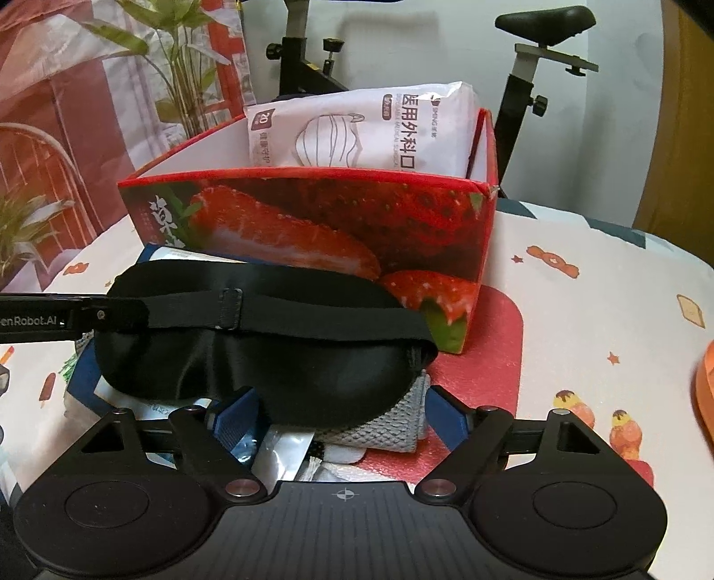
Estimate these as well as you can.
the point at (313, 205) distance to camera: 18 cm
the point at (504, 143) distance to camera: 67 cm
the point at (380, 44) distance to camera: 81 cm
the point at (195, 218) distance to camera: 23 cm
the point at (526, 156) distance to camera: 89 cm
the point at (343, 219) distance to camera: 18 cm
